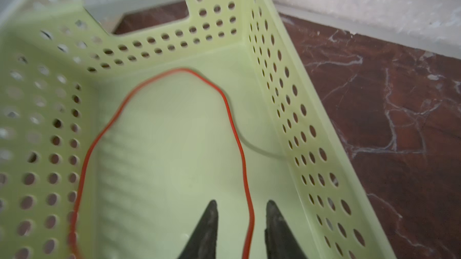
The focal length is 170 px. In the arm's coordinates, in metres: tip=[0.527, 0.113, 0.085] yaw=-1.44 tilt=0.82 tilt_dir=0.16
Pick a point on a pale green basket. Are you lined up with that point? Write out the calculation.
Pale green basket: pixel (164, 164)
Spot straight below the gripper: (240, 195)
Offset right in the image ≈ -0.076 m
Offset up in the image ≈ 0.026 m
Image right, in the arm's axes = (cos(yaw), sin(yaw)) = (cos(-1.44), sin(-1.44)) = (0.130, -0.991)
Image up, in the arm's axes = (-sin(yaw), cos(yaw)) = (0.991, 0.130)
Move = offset right × image right + offset up × image up = -0.076 × (0.130, -0.991) + 0.026 × (0.991, 0.130) = (0.016, 0.079) m
New position = tip + move = (0.527, 0.113) + (0.016, 0.079) = (0.543, 0.192) m
Length of the move = √(0.016² + 0.079²) = 0.081 m
Lined up (within 0.02 m)? 0.081 ≥ 0.02, so no
